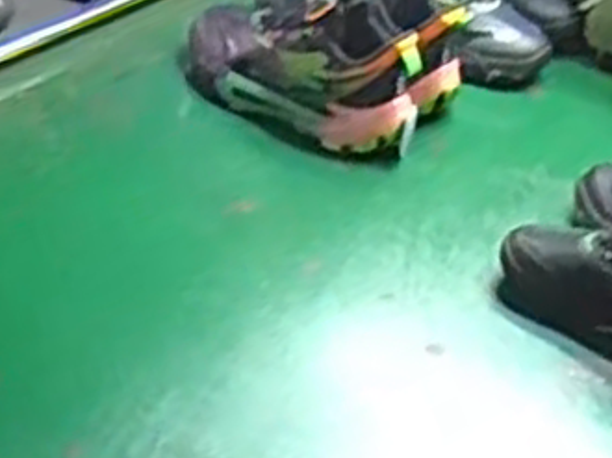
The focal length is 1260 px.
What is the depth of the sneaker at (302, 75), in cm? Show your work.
Edges: (183, 68), (421, 68)
True size across the view ≈ 24.1 cm
Size in pixels = 421 - 183 = 238 px
Distance = focal length * true size / size in pixels = 1260 * 24.1 / 238 = 127.6 cm
